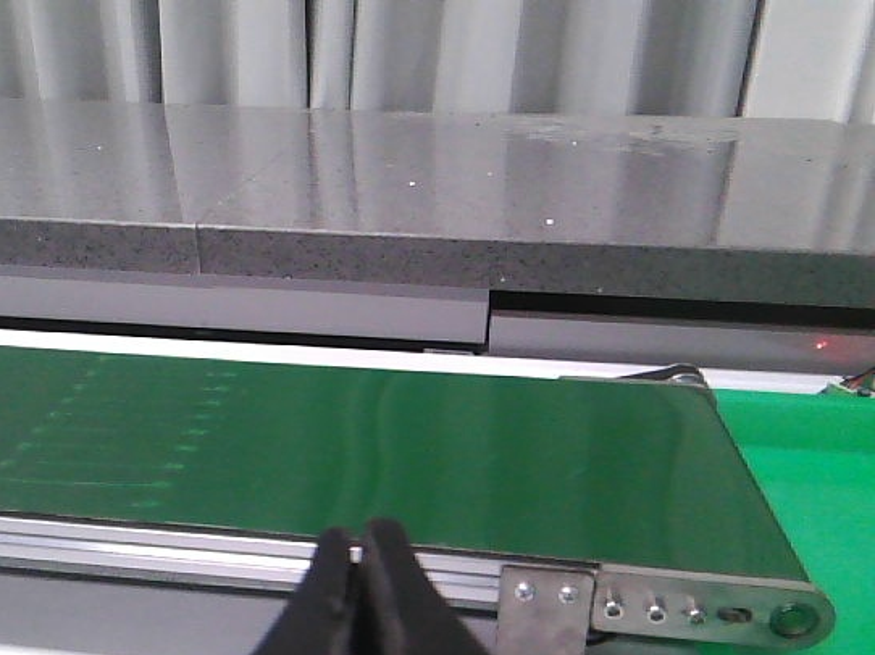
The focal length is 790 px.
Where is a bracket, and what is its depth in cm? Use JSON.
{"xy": [543, 600], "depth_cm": 29.9}
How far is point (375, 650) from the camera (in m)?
0.09
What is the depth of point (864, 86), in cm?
103.2
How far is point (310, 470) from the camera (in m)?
0.35
